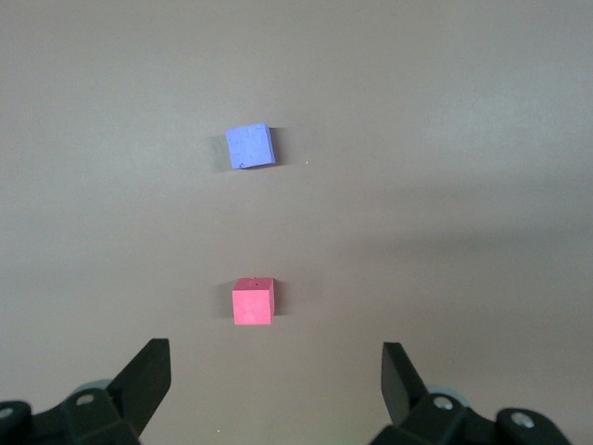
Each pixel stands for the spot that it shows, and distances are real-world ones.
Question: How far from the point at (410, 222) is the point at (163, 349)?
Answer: About 51.9 centimetres

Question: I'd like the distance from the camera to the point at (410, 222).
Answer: About 60.2 centimetres

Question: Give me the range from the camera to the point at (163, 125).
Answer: About 58.7 centimetres

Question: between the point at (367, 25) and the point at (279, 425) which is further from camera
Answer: The point at (279, 425)

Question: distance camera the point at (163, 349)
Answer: About 14.8 centimetres

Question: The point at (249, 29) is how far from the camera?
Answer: About 55.8 centimetres

